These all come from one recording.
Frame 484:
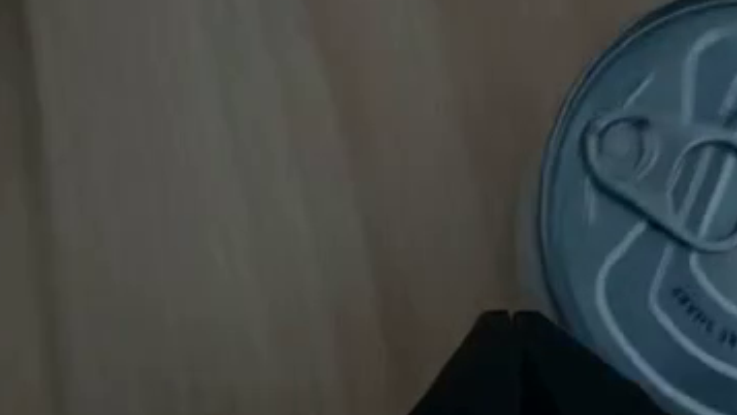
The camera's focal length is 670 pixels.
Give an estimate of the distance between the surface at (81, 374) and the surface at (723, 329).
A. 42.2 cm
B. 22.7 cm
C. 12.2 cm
C
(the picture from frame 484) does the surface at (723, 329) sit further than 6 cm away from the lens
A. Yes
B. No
A
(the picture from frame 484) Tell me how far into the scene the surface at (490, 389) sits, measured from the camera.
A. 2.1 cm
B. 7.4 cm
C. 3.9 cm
B
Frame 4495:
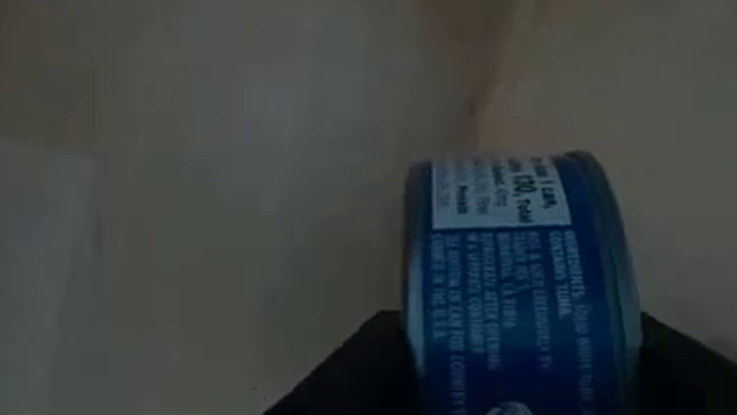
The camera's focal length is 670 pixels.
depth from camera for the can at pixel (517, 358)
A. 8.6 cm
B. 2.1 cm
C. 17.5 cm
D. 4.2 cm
A
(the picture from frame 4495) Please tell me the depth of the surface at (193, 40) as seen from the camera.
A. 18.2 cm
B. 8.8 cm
A
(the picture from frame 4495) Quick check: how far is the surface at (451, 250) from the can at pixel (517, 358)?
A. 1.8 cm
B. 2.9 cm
A
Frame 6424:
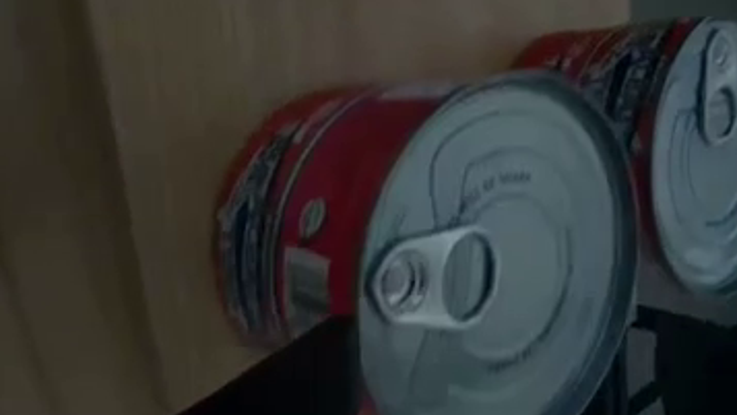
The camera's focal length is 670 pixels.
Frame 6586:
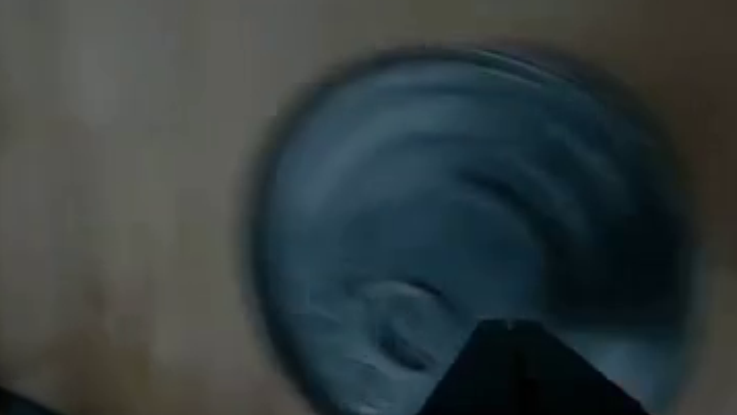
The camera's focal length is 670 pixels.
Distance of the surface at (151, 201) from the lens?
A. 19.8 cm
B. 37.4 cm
A
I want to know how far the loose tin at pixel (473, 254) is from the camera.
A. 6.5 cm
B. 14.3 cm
B
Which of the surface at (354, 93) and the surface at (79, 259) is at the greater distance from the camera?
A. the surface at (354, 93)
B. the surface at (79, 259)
B
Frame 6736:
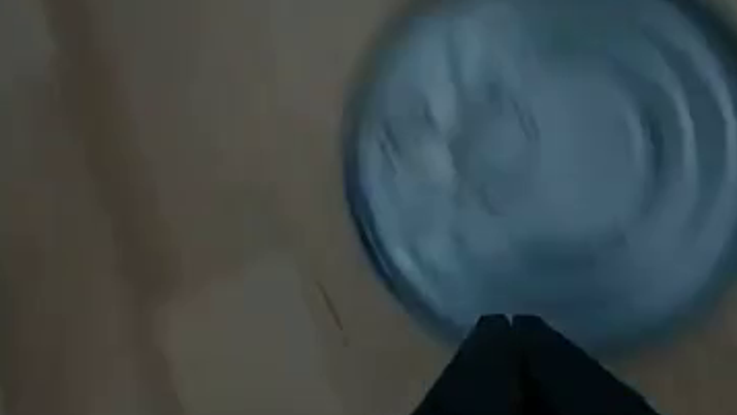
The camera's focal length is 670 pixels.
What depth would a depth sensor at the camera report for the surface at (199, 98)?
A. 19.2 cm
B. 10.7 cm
A
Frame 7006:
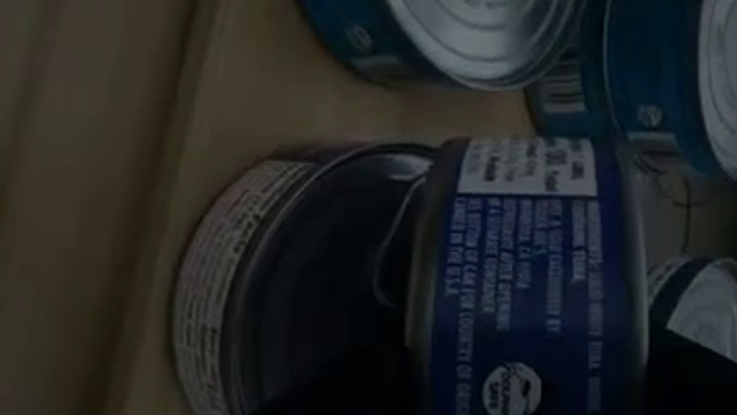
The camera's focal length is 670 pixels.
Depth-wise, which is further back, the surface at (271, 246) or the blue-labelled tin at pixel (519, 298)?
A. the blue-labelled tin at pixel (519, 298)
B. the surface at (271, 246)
B
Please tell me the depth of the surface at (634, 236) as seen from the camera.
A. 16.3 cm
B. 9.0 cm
B
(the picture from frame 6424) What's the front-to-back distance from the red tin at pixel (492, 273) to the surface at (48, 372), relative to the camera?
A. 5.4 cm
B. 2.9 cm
A
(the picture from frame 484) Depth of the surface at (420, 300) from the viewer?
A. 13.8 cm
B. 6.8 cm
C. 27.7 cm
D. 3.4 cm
A
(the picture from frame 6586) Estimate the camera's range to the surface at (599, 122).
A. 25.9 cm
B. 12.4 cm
B
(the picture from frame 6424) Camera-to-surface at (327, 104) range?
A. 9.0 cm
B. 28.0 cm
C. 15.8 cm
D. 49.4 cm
C
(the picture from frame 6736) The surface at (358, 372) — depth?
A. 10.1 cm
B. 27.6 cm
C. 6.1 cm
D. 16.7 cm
D
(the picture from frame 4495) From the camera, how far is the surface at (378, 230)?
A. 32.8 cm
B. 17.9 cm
B
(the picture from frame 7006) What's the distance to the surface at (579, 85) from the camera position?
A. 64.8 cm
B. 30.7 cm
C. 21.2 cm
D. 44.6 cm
C
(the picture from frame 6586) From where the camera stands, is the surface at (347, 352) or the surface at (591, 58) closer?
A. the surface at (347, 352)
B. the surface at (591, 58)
B
